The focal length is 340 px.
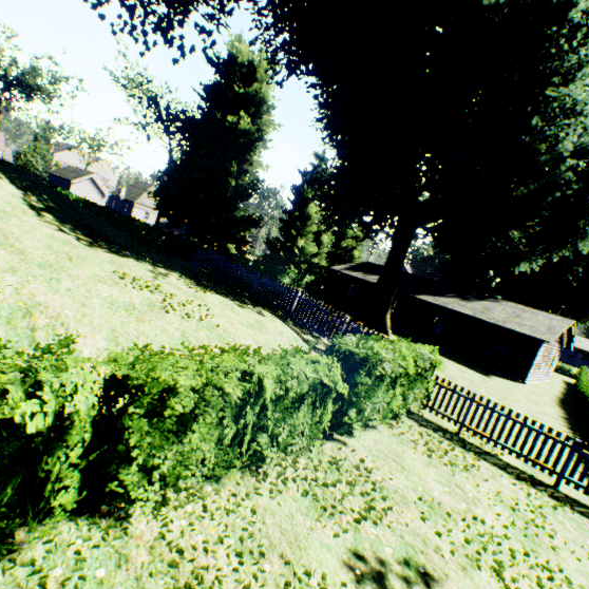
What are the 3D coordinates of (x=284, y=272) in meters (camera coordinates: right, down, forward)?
(-1.12, -2.38, 38.73)

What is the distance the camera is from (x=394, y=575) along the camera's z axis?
169 inches

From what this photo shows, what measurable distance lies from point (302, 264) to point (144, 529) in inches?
1489

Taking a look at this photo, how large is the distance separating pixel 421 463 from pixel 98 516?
6.47m

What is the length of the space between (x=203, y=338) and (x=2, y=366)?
4925 mm

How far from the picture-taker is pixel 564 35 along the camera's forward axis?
13.6 meters

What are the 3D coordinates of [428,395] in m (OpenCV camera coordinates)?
(4.19, 3.18, 10.44)

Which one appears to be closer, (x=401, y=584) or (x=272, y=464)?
(x=401, y=584)

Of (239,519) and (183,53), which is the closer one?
(239,519)

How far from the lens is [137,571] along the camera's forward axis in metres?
3.35

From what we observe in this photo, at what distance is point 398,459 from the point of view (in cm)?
736

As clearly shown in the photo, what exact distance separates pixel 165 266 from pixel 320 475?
382 inches

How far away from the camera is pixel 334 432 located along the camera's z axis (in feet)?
24.7

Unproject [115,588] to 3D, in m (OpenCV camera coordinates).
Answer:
(-1.70, 2.80, 3.14)

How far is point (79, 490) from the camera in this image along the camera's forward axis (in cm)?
397

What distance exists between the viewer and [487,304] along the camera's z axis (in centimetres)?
2953

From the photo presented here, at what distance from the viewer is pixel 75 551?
10.9 feet

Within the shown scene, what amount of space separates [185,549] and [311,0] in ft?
81.2

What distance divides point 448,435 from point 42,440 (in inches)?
393

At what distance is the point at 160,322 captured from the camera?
761 cm

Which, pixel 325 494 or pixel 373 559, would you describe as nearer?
pixel 373 559

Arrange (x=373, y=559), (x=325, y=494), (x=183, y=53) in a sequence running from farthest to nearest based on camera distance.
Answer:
(x=183, y=53), (x=325, y=494), (x=373, y=559)

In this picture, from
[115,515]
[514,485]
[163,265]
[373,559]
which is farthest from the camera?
[163,265]
